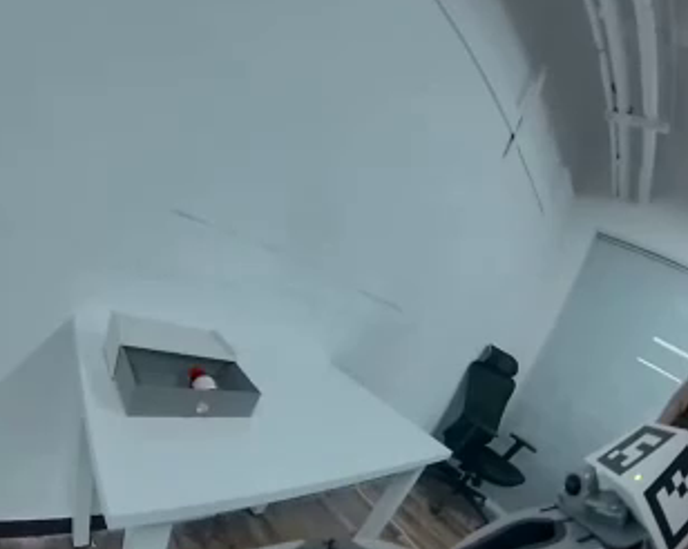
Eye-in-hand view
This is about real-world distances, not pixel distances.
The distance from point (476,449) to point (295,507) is 1.44 meters.
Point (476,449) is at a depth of 2.06 meters.
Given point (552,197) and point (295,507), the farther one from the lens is point (552,197).
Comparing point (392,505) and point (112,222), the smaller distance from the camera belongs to point (112,222).
